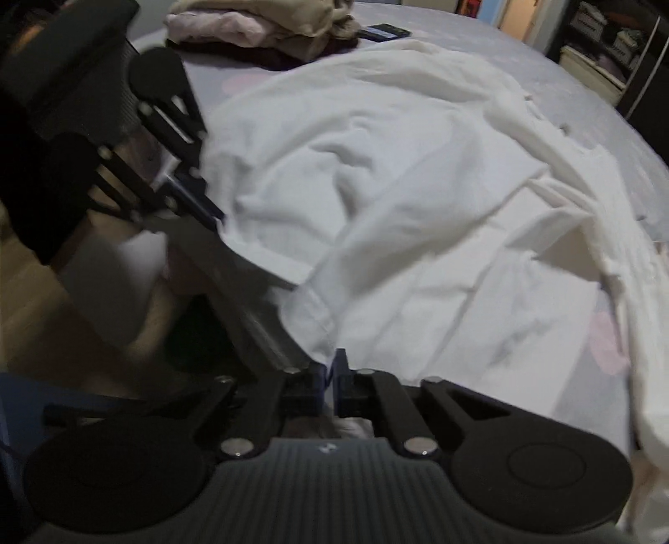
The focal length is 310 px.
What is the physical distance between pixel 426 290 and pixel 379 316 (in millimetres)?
35

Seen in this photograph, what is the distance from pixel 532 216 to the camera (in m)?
0.235

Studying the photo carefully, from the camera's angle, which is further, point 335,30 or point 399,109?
point 335,30

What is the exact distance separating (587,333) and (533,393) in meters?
0.083

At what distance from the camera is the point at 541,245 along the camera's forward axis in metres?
0.212

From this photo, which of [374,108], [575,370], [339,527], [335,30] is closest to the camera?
[339,527]

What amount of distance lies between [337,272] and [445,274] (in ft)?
0.222

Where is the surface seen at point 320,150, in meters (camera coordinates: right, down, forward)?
(-0.011, -0.111, 0.251)

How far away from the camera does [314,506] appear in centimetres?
4.1

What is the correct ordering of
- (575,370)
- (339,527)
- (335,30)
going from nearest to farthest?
(339,527) → (575,370) → (335,30)

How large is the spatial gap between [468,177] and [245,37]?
0.364 meters

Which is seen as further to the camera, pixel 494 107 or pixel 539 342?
pixel 494 107

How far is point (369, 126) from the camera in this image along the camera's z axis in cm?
27.2

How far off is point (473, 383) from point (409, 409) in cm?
11.9

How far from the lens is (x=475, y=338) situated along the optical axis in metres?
0.177

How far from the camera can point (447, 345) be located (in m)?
0.168

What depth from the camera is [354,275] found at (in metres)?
0.171

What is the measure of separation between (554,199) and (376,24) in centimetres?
58.2

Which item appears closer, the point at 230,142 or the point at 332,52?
the point at 230,142

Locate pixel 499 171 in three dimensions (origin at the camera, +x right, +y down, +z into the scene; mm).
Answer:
(160, -106, 258)

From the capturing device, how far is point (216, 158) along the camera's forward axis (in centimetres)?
23.6

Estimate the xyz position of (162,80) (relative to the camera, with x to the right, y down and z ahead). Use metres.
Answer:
(-0.124, -0.146, 0.168)

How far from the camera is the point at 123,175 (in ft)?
0.588
